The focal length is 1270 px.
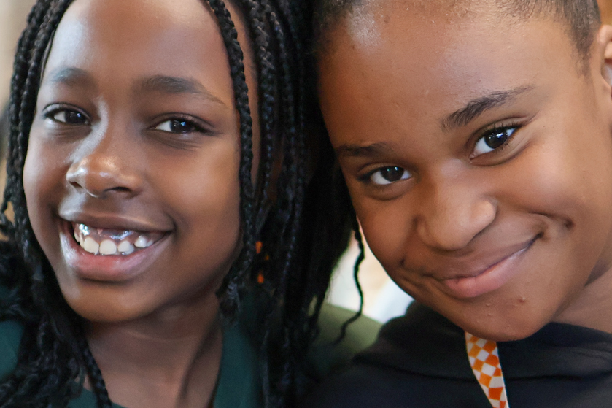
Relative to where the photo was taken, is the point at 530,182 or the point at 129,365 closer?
the point at 530,182

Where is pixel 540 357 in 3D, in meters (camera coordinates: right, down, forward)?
(0.23, 0.15, 1.25)

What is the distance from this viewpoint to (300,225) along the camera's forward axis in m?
1.42

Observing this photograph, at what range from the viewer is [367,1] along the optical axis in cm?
122

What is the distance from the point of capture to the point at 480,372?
126 centimetres

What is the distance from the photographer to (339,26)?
1.25 meters

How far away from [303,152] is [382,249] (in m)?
0.20

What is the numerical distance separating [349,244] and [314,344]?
0.43ft

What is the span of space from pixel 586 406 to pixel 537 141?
27cm

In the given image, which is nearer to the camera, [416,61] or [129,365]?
[416,61]

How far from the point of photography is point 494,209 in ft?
3.80

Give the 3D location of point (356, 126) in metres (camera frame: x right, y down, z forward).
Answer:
(0.05, -0.07, 1.20)

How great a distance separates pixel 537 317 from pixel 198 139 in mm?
374

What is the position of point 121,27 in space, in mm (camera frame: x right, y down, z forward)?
(-181, -173, 1239)

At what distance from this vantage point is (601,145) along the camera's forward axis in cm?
122

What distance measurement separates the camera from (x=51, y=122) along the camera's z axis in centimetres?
129

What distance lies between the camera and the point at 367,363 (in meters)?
1.33

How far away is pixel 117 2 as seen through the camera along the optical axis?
1.25 metres

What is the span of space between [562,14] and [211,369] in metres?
0.55

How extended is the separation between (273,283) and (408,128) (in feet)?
1.04
